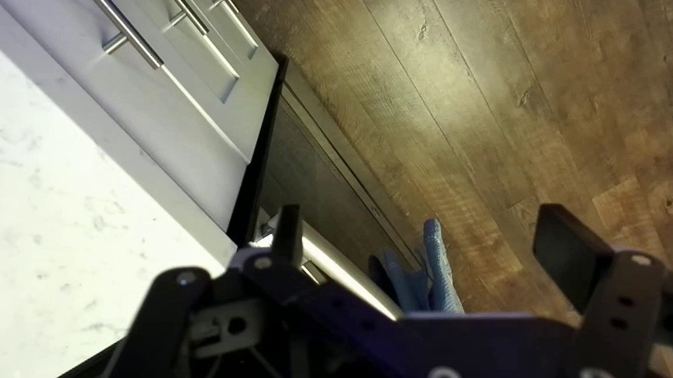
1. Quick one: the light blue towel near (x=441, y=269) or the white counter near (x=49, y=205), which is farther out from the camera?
The more distant is the light blue towel.
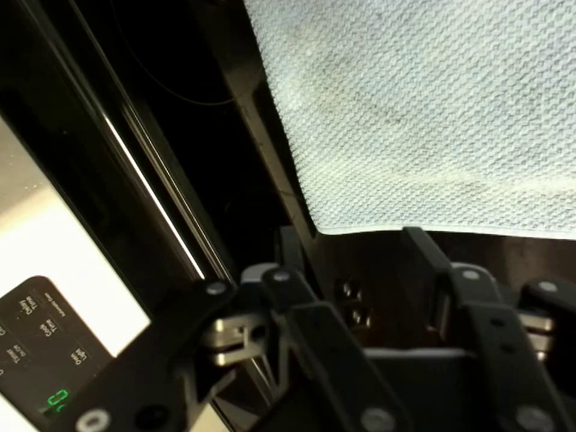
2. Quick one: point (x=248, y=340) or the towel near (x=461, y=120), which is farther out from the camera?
The more distant is the towel near (x=461, y=120).
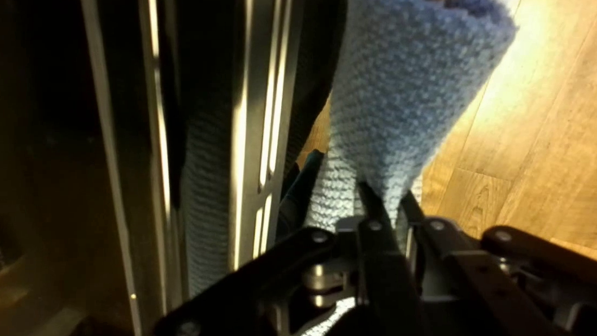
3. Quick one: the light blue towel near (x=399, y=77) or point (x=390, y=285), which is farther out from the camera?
The more distant is the light blue towel near (x=399, y=77).
